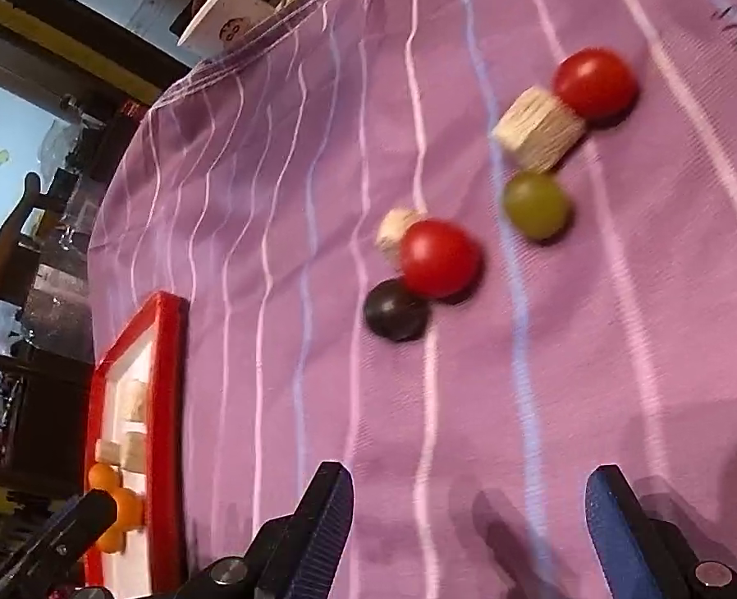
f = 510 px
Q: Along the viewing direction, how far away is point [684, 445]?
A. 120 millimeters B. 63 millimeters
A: A
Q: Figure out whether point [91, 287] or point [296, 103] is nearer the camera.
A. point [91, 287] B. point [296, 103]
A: B
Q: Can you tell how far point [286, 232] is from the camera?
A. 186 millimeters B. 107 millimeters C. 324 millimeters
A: C
